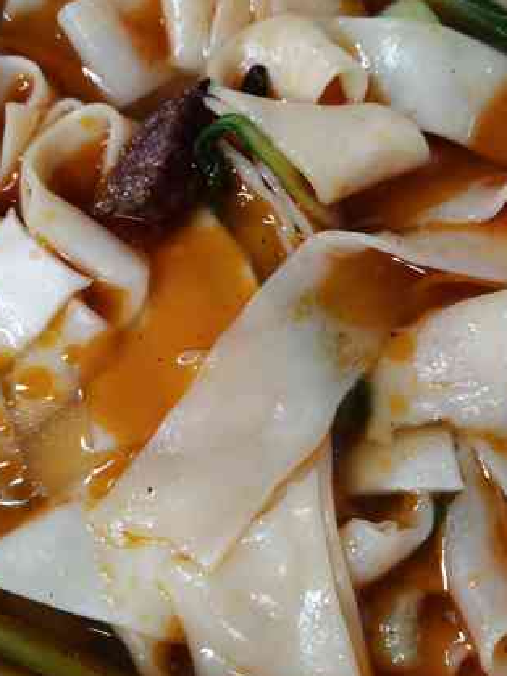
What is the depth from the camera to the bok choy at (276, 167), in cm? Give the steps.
Edges: (202, 155), (333, 214)
True size across the line of sight ≈ 3.2 cm
Apparent size = √((333 - 202)² + (214 - 155)²) = 144 px
Focal length ≈ 850 px
Depth = focal length × true size / apparent size = 850 × 3.2 / 144 = 18.9 cm
